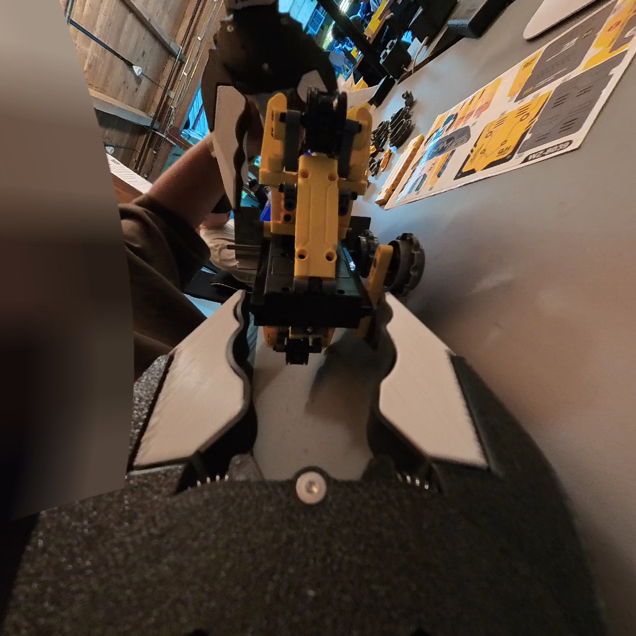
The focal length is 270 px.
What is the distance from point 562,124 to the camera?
0.528ft

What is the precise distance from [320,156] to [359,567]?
0.540 ft

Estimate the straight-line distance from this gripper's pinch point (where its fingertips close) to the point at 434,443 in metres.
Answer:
0.103

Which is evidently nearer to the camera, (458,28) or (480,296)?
(480,296)

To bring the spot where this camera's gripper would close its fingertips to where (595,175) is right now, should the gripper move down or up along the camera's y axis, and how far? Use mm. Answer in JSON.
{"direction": "up", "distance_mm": 55}

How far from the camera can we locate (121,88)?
3.932 meters

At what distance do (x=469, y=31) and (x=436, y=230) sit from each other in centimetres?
32.9

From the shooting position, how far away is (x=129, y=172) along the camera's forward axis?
1816 mm

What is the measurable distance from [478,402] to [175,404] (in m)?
0.084

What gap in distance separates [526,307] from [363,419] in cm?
11.4

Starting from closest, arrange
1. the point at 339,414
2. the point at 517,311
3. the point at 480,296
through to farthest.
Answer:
the point at 517,311, the point at 480,296, the point at 339,414

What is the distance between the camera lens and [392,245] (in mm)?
167

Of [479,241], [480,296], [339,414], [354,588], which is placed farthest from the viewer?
[339,414]

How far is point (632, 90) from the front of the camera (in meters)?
0.134

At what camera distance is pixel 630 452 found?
0.264 feet

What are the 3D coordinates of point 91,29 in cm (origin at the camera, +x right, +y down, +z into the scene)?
(-263.0, -334.8, 309.5)

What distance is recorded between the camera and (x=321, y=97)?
0.449 ft

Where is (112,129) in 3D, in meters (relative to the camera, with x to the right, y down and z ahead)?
(-3.126, -2.874, 4.058)

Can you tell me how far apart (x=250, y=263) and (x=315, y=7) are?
7.037 m

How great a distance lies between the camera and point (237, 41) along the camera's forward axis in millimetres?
219

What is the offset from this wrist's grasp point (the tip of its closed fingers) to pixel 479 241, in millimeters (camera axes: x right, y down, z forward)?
(104, -35, 20)

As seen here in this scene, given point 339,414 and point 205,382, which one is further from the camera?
point 339,414

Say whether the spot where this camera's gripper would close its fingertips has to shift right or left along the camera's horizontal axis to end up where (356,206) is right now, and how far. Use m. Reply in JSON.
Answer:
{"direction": "right", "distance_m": 0.061}

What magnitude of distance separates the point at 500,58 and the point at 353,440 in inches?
15.08

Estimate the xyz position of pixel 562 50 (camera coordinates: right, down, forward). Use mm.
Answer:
(177, -193, 192)

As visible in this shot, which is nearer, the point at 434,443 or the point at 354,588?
the point at 354,588

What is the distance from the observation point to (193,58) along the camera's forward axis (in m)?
4.726
